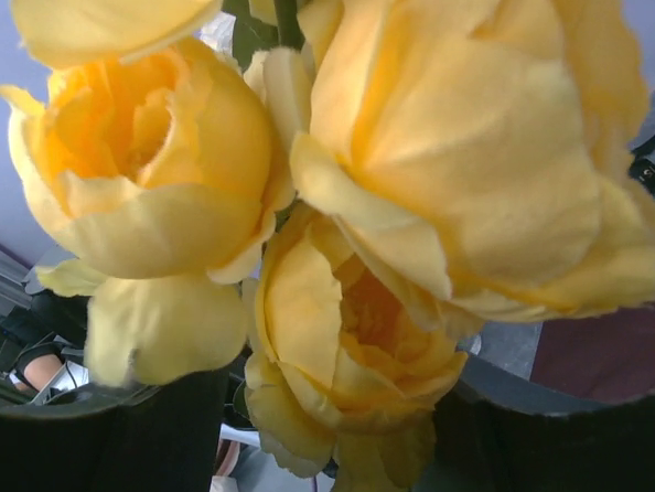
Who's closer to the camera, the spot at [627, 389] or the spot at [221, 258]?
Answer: The spot at [221, 258] is closer to the camera.
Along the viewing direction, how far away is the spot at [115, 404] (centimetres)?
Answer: I'd say 6.7 cm.
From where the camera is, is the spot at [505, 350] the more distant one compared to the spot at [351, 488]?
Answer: yes
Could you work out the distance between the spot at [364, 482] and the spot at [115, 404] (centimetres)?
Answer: Roughly 4.7 cm.
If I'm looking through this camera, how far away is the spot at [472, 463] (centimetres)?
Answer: Estimated at 6.4 cm.
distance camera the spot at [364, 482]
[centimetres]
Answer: 8.0 cm.
